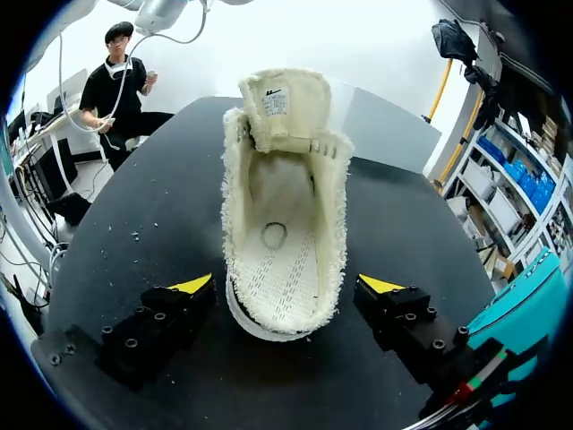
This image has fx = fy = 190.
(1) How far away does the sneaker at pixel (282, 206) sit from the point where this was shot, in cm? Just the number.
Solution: 19.5
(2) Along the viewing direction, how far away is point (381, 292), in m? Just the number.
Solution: 0.075
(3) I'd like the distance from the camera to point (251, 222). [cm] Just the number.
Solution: 16.9
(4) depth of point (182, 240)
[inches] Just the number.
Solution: 5.9
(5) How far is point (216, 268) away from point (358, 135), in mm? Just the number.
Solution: 337
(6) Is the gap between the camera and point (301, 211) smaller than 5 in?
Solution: no
